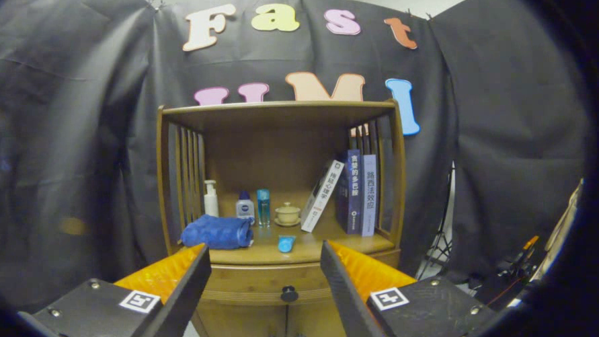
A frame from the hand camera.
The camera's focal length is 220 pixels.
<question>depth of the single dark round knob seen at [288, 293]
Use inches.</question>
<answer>15.4 in</answer>
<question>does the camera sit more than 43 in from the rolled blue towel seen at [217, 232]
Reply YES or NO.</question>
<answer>NO</answer>
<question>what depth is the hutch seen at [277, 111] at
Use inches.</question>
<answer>19.3 in</answer>
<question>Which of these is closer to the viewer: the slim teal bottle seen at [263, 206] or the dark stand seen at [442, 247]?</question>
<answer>the slim teal bottle</answer>
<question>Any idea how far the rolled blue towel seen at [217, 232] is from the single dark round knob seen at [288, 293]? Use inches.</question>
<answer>9.2 in</answer>
